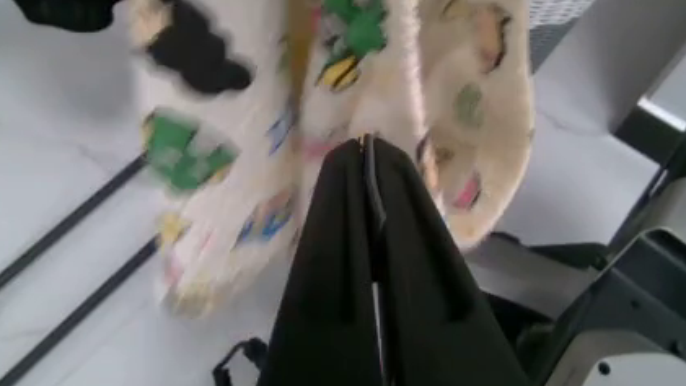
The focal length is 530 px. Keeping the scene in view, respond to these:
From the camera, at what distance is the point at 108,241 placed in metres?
0.872

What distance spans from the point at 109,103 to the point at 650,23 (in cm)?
115.6

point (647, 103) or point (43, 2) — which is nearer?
point (43, 2)

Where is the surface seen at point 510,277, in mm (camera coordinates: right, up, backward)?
(190, -96, -615)

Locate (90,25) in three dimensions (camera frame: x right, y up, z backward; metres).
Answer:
(-0.319, 0.212, -0.644)

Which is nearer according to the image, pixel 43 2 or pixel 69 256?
pixel 43 2

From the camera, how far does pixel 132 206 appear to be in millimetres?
906

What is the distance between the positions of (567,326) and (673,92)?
28.14 inches

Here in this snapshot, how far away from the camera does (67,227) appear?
0.878m

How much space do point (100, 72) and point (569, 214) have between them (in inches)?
36.66

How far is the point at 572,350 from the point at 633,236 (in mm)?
94

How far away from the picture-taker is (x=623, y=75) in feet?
3.582

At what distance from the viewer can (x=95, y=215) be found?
0.894m

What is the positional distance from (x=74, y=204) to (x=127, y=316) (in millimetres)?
238

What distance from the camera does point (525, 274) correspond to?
24.50 inches

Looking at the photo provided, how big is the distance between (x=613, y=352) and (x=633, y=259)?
0.230ft

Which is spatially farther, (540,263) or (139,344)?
(139,344)

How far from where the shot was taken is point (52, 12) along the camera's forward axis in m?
0.619

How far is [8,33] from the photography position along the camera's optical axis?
3.483ft

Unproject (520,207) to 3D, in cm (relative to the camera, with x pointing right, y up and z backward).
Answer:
(31.0, -2.5, -94.5)

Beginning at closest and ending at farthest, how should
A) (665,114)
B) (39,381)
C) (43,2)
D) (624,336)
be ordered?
(624,336), (43,2), (39,381), (665,114)

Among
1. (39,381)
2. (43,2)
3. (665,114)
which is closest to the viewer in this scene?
(43,2)

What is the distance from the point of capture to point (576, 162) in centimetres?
98.8
